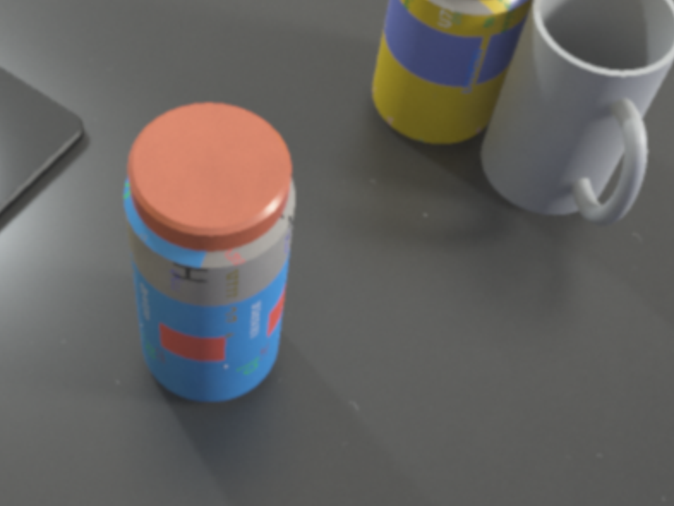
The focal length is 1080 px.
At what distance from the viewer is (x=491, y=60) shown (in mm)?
544

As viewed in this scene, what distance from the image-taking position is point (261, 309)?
0.44 meters

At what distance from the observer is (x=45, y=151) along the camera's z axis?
0.56 meters

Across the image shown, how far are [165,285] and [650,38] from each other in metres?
0.28

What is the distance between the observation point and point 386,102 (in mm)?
588

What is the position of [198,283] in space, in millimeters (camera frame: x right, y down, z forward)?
(-53, 12, 406)

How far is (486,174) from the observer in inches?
23.31

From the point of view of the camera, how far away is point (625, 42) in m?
0.55

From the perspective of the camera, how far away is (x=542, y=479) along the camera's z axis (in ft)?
1.65

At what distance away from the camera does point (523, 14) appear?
0.53 metres

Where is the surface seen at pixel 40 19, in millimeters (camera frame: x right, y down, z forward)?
(-172, -135, 621)

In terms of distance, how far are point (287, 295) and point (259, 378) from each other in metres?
0.05

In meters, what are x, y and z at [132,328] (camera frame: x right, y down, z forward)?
(-0.100, 0.037, 0.521)

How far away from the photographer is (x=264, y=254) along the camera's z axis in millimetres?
405
